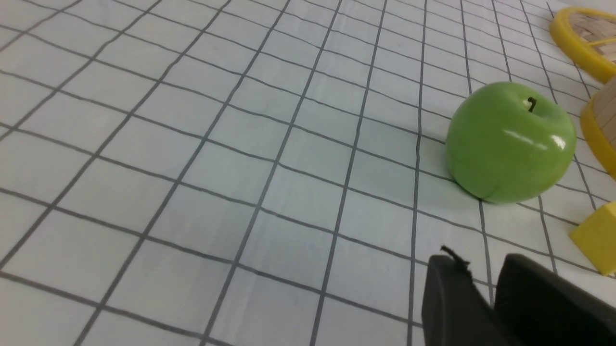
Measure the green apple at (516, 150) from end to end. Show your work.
Actual size ~ 7.5 cm
Endpoints: (455, 111), (559, 178)
Size in pixels = sqrt((559 - 455)**2 + (178 - 111)**2) = 124 px
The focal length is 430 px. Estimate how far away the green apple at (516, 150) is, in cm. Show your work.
Distance from the camera = focal length * actual size / size in pixels = 430 * 7.5 / 124 = 26.0 cm
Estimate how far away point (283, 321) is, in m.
0.208
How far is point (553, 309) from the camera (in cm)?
9.1
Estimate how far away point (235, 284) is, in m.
0.214
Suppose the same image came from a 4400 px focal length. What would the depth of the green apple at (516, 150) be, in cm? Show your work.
Distance from the camera = focal length * actual size / size in pixels = 4400 * 7.5 / 124 = 266.1 cm
